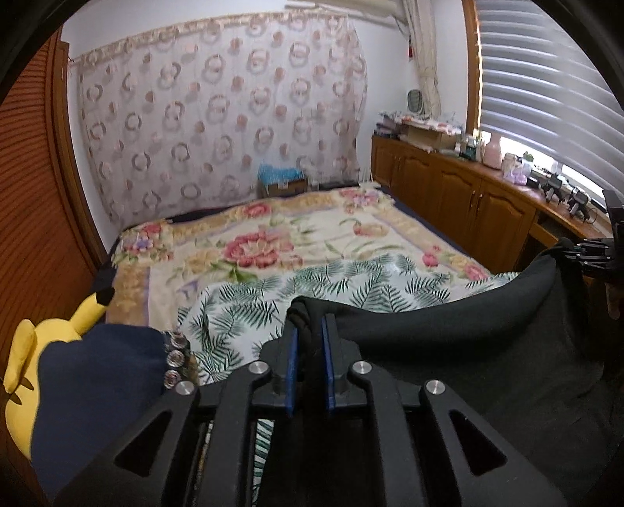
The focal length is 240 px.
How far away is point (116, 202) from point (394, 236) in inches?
76.25

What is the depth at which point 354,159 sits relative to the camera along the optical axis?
1.927m

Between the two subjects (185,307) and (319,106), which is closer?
(185,307)

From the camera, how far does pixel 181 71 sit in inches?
42.78

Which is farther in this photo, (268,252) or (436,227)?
(436,227)

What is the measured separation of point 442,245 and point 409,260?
22.6cm

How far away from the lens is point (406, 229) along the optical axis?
3.260 ft

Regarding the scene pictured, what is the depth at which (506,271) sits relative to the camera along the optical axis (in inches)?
40.87

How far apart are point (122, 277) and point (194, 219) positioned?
48.0cm

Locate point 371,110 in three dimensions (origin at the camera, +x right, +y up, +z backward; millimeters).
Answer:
(539, 1295, -1754)

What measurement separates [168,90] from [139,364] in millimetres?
1808

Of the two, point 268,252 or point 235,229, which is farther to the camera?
point 235,229

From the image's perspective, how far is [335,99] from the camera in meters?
1.582

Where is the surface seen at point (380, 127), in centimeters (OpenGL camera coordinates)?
(62.0, 115.5, -181.2)

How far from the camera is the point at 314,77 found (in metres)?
1.438

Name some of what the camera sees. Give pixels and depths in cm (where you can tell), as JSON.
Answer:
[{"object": "dark blue sleeve", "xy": [98, 386]}, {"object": "yellow plush toy", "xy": [59, 335]}, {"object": "slatted wooden door", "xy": [35, 195]}, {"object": "lace curtain", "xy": [218, 117]}, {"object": "bed", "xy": [296, 250], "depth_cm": 87.7}, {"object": "black garment", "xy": [468, 343]}]

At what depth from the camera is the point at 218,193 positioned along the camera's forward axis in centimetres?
171.3

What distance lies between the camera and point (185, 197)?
1.619m
